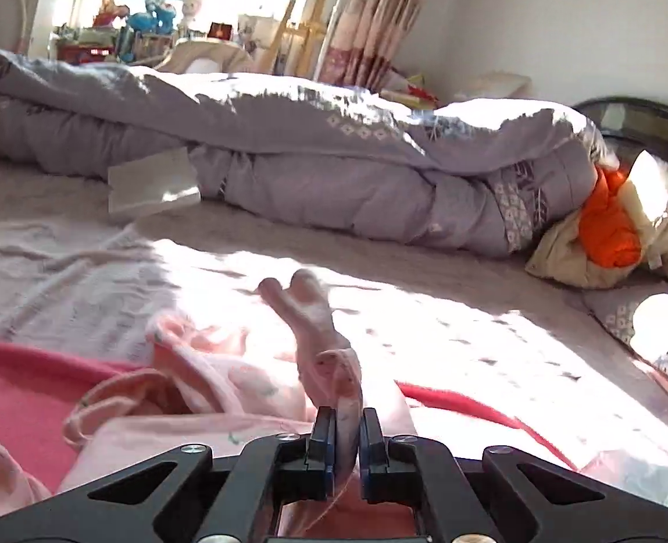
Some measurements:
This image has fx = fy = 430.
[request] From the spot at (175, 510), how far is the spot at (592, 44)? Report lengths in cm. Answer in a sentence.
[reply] The distance is about 194 centimeters.
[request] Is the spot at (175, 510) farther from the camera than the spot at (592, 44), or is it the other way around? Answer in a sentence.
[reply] The spot at (592, 44) is further away.
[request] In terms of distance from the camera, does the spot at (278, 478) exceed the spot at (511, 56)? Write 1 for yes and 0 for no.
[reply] 0
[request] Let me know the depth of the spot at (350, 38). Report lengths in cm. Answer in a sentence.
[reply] The spot at (350, 38) sits about 195 centimeters away.
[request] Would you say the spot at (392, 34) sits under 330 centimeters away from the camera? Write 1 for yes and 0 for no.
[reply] 1
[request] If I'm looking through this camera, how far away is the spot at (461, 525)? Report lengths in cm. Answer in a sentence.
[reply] I'd say 6 centimeters.
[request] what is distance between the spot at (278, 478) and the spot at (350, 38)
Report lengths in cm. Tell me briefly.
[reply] Approximately 223 centimeters.
